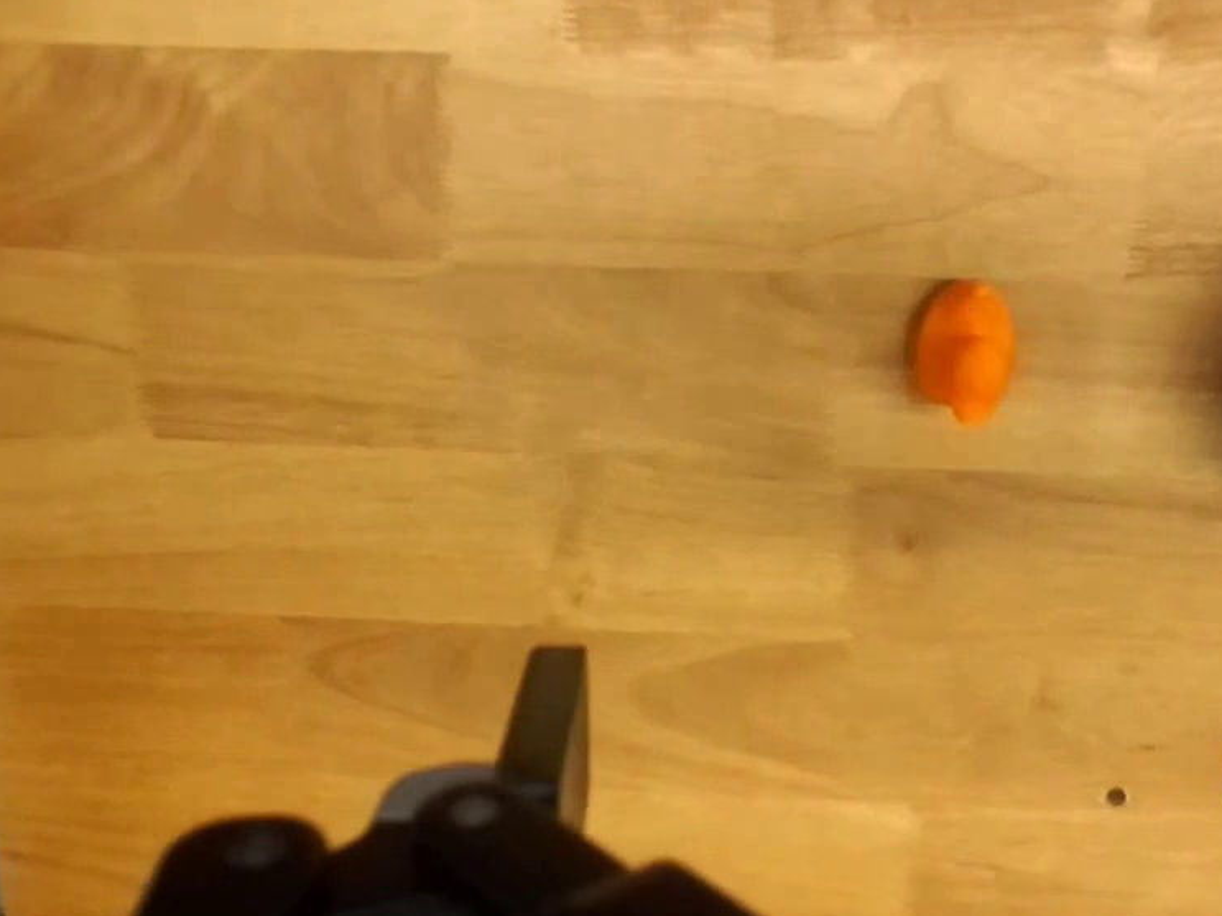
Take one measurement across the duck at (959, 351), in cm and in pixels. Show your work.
Real size ≈ 5.7 cm
Edges: (959, 278), (959, 423)
Apparent size = 423 − 278 = 145 px
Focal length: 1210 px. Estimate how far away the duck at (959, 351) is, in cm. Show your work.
Depth = focal length × real size ÷ apparent size = 1210 × 5.7 ÷ 145 = 47.6 cm
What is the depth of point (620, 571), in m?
0.530
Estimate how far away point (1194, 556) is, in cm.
51.0
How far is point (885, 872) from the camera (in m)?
0.569
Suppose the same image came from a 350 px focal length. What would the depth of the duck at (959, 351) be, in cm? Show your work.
Depth = focal length × real size ÷ apparent size = 350 × 5.7 ÷ 145 = 13.8 cm
